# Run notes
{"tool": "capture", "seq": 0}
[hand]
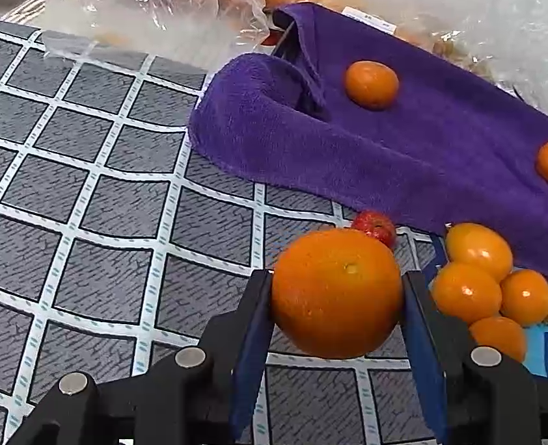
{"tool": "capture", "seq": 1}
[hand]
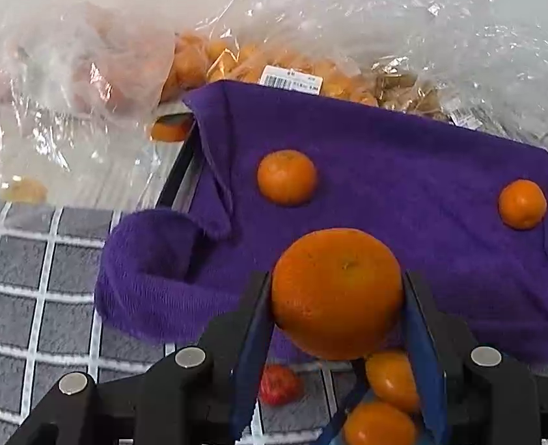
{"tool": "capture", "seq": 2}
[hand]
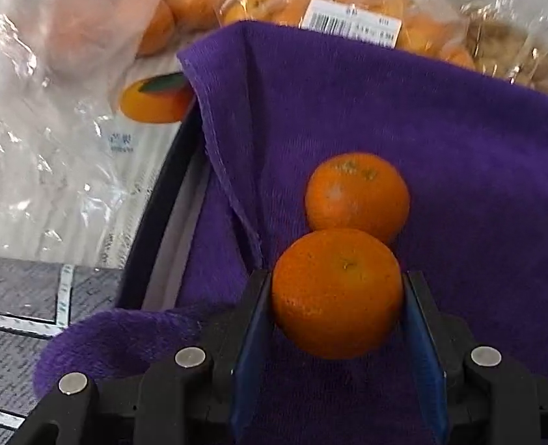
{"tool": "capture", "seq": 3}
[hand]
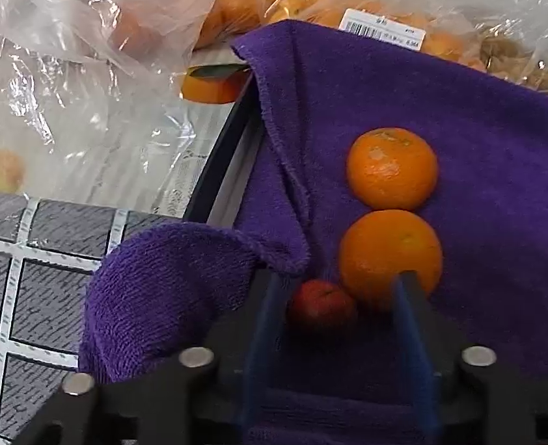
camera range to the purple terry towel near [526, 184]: 20.1 cm.
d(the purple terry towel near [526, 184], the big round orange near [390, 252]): 13.0 cm.
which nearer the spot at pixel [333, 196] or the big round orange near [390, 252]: The big round orange near [390, 252].
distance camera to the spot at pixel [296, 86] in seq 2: 19.5 cm.
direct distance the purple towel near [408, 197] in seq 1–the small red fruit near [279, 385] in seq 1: 18.5 cm.
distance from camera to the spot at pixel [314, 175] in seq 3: 18.5 cm.
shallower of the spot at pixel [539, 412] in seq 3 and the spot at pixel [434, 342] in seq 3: The spot at pixel [539, 412] in seq 3.
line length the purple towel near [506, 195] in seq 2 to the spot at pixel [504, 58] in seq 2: 10.4 cm.
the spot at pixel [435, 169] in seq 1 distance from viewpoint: 32.9 cm.
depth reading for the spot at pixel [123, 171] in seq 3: 17.1 cm.
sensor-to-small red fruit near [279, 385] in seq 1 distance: 18.6 cm.
